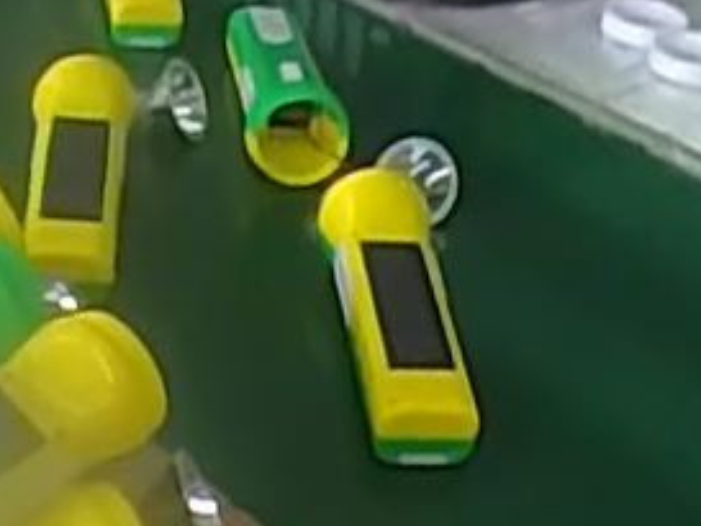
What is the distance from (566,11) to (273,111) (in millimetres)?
312

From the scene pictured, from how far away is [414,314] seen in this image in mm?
693

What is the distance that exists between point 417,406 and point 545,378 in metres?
0.20

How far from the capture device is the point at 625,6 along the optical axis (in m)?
1.08

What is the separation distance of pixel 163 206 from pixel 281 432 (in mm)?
163

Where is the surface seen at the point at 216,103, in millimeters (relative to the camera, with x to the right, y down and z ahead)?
(-72, -86, 891)

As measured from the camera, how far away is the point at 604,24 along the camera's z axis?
1.07 meters

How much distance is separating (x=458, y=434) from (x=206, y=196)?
30.1cm

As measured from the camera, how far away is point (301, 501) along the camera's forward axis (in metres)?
0.81

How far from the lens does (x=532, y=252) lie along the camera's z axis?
0.91 meters

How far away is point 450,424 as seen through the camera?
0.66 m

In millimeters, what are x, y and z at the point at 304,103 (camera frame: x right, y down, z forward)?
(-24, -83, 861)

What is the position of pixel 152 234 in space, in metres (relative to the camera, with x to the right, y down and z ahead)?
(-0.112, -0.016, 0.929)

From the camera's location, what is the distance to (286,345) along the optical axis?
0.85 metres

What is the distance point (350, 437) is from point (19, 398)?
299mm

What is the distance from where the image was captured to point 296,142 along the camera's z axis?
0.87 m

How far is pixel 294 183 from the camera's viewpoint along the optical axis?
87.3 cm
